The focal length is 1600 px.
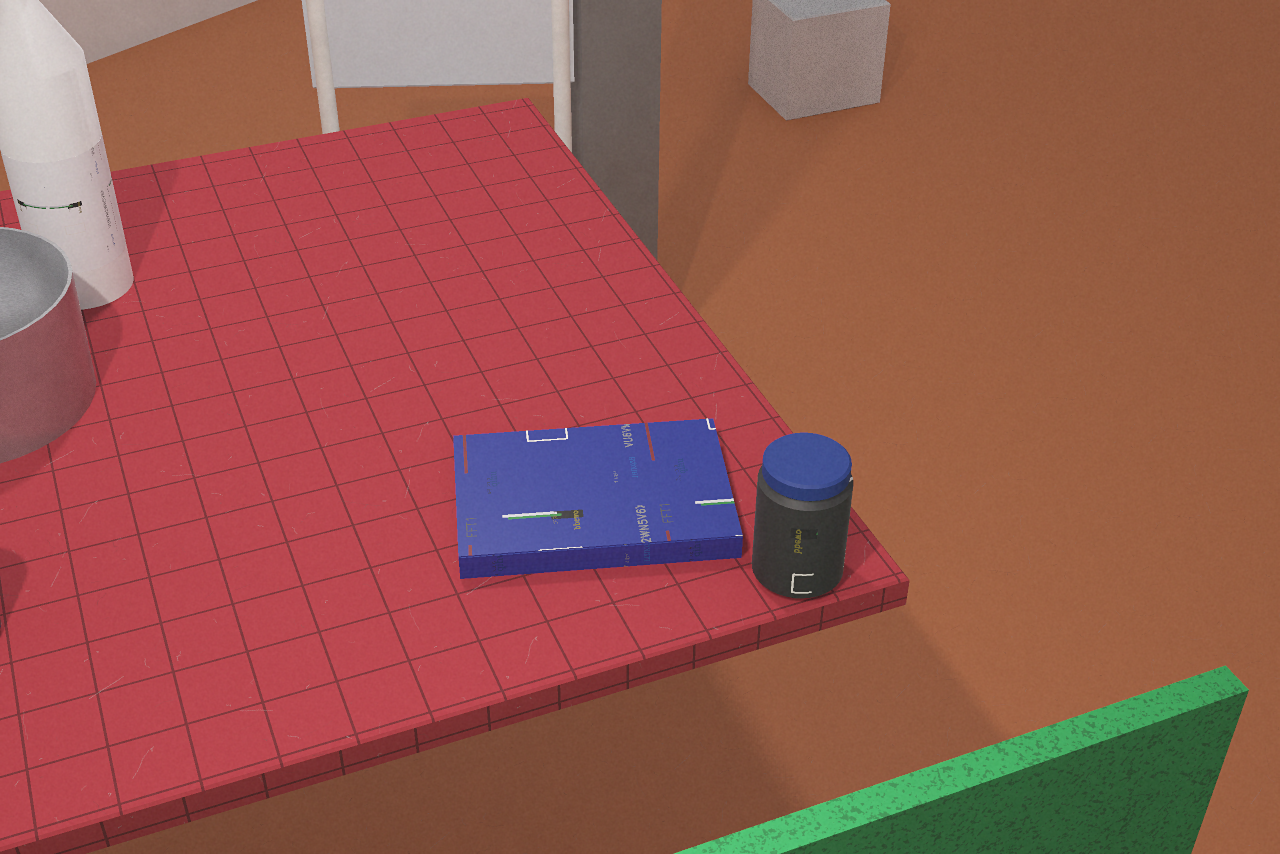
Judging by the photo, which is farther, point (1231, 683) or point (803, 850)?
point (1231, 683)

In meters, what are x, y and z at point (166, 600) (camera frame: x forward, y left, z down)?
(1.195, 0.354, 0.130)

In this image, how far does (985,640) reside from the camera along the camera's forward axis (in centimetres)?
247.4

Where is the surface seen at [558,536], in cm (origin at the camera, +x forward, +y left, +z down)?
(122.1, 6.2, 8.4)

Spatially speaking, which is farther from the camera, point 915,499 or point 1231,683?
point 915,499

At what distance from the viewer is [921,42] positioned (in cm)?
418.7

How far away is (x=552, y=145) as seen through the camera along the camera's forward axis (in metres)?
1.761

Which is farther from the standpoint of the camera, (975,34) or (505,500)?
(975,34)

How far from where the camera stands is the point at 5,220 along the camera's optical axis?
1.626 metres

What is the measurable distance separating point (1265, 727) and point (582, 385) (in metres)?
1.421

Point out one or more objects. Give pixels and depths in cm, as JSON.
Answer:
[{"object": "book", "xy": [593, 498], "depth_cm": 125.7}]

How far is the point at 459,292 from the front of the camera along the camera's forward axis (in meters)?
1.528

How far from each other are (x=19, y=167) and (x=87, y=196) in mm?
62

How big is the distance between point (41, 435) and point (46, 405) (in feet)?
0.090

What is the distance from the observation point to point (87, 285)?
1487 millimetres

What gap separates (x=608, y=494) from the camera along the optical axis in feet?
4.136

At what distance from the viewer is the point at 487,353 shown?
144.9 cm

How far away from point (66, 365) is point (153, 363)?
11.0 centimetres
